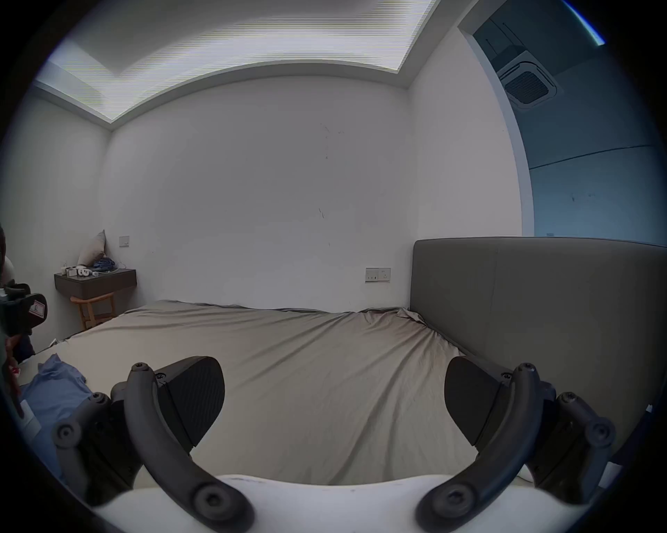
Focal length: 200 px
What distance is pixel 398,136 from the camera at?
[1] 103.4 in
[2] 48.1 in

2

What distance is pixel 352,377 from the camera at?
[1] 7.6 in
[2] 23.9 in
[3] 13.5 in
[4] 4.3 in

2

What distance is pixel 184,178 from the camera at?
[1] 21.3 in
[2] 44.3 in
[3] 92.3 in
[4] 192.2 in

2

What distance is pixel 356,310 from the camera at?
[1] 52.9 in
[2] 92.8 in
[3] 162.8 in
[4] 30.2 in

1

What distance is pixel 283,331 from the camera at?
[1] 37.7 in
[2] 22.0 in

1

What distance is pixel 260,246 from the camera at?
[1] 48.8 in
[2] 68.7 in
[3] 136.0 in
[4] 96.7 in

1

